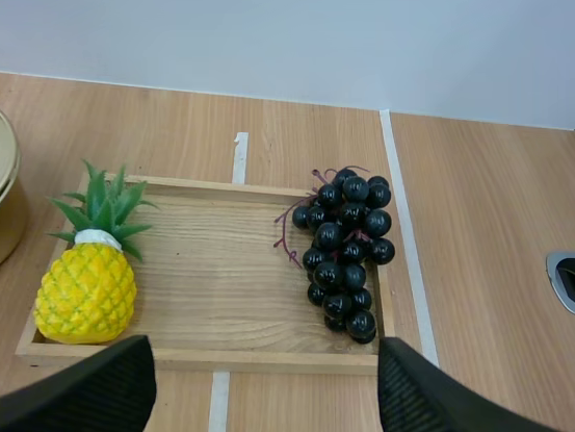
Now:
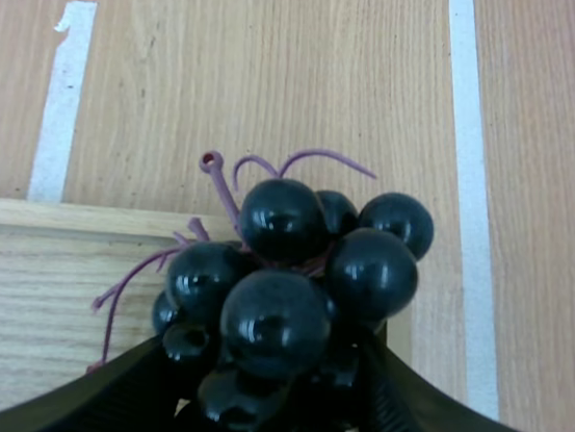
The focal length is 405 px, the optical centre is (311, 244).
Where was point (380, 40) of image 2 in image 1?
[356, 144]
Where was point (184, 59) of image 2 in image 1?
[283, 150]
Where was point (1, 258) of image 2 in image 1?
[229, 208]
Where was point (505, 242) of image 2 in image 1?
[414, 210]
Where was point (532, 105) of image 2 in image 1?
[419, 166]
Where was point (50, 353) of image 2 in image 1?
[250, 237]
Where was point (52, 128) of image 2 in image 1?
[237, 172]
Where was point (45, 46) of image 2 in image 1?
[231, 146]
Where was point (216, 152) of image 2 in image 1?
[300, 179]
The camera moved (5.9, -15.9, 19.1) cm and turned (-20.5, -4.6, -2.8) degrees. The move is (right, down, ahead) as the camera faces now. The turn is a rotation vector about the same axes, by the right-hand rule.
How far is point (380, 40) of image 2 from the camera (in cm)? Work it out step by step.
Match in image 1: (356, 144)
Lens distortion: small
Corrected for the turn = (356, 144) rotated by (20.5, 4.6, 2.8) degrees = (410, -32)
Shift in y = -32 - 40 = -72 px
Pixels from centre = -32 - 244 = -276 px
Depth = (focal length × move down - pixels from centre × move ahead) / shift = (405 × (-15.9) - (-276) × 19.1) / (-72) = (-6439.5 - (-5271.6)) / (-72) = -1167.9 / (-72) = 16.2 cm
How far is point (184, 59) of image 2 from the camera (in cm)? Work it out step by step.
Match in image 1: (283, 150)
Lens distortion: small
Corrected for the turn = (283, 150) rotated by (20.5, 4.6, 2.8) degrees = (323, -25)
Shift in x = 323 - 184 = 139 px
Pixels from centre = 323 - 311 = 12 px
Depth = (focal length × move right - pixels from centre × move ahead) / shift = (405 × 5.9 - 12 × 19.1) / 139 = (2389.5 - 229.2) / 139 = 2160.3 / 139 = 15.5 cm
